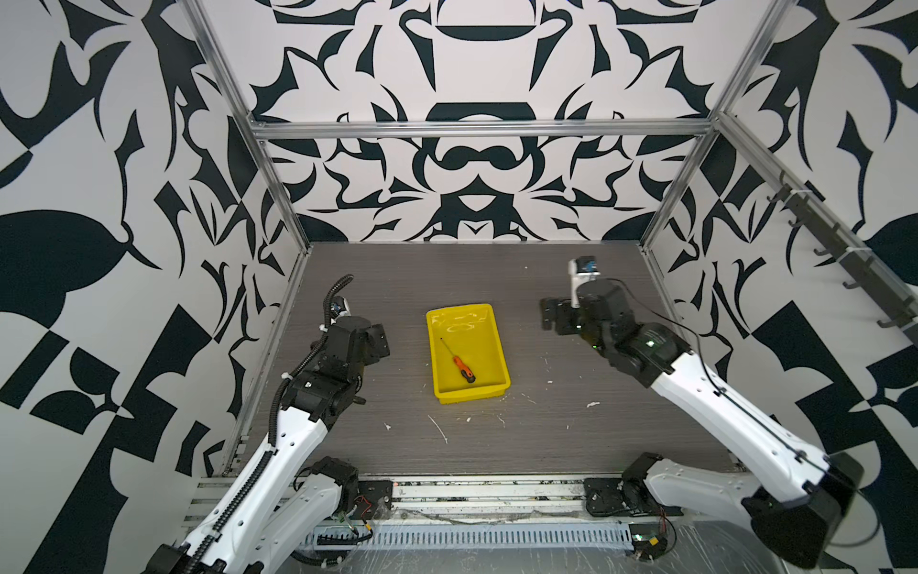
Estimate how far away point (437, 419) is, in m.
0.865
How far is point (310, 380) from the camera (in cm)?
53.8
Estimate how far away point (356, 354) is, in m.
0.586
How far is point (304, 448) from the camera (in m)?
0.495
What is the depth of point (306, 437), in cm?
48.0
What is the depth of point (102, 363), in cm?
56.8
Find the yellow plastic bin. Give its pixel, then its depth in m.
(469, 362), 0.946 m
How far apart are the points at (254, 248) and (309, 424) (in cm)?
69.3
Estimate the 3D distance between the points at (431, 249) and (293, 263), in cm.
48.0
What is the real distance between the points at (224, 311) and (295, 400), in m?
0.498
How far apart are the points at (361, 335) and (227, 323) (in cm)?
51.9
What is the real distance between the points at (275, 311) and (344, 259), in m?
0.278
